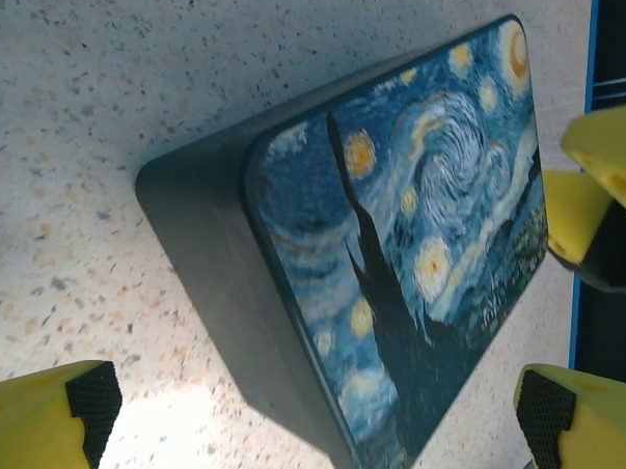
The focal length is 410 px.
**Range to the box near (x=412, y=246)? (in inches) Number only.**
5.3

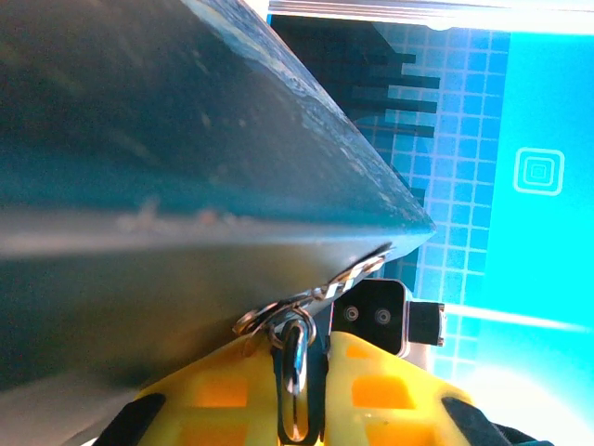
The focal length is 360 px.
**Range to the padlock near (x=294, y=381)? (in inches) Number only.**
2.7

